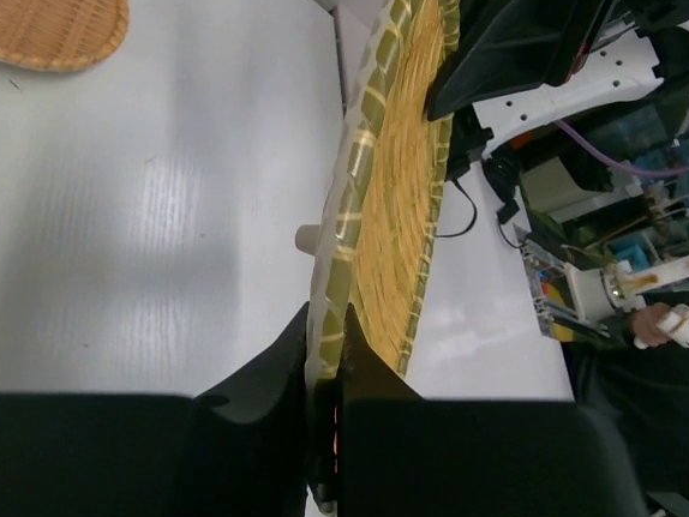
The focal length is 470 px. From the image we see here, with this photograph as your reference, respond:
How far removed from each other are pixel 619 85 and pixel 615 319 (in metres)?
0.724

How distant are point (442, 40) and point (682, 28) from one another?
17.37 inches

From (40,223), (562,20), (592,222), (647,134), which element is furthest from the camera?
(592,222)

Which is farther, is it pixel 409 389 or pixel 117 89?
pixel 117 89

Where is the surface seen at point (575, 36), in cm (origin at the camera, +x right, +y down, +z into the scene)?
(10.5, -10.1, 21.2)

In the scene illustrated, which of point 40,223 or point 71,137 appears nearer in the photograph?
point 40,223

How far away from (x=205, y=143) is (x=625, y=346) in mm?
1046

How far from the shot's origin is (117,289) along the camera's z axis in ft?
1.031

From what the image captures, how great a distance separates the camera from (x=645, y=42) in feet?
1.556

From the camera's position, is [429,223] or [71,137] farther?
[71,137]

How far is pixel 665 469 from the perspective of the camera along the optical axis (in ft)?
3.029

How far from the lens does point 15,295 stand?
0.269 metres

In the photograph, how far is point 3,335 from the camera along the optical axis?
25.8 cm

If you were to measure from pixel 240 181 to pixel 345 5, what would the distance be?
40.6 cm

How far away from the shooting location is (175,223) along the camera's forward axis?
36.6 cm

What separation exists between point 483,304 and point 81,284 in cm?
58.0

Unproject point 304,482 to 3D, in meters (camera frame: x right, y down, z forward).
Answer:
(-0.008, 0.044, 0.092)

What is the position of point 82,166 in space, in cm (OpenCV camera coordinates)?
(-18.2, -6.4, 32.5)

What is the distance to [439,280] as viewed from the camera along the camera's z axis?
2.126 feet

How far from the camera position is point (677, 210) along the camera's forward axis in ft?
13.704

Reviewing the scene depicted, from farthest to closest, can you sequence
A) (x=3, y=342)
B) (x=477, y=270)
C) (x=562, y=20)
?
(x=477, y=270) > (x=3, y=342) > (x=562, y=20)

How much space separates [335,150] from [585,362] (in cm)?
83.3

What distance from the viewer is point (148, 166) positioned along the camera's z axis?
0.364 metres
